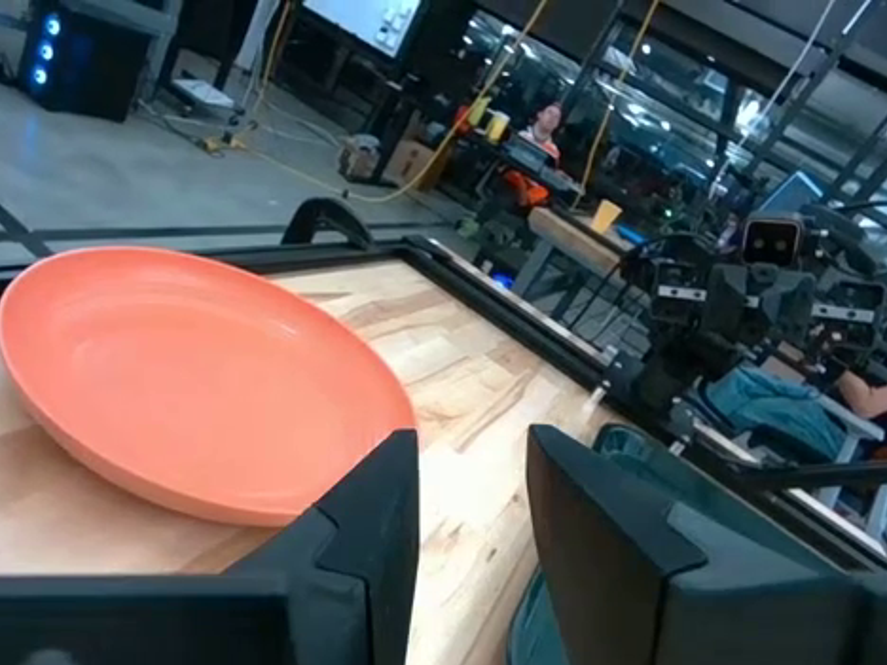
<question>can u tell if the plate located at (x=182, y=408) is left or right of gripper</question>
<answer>left</answer>
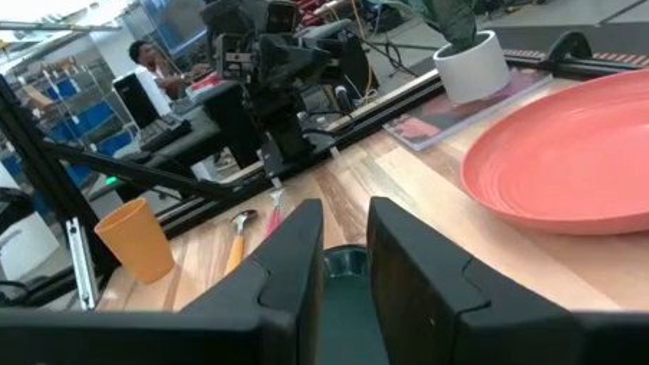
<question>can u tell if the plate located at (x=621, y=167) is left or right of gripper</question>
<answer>right</answer>
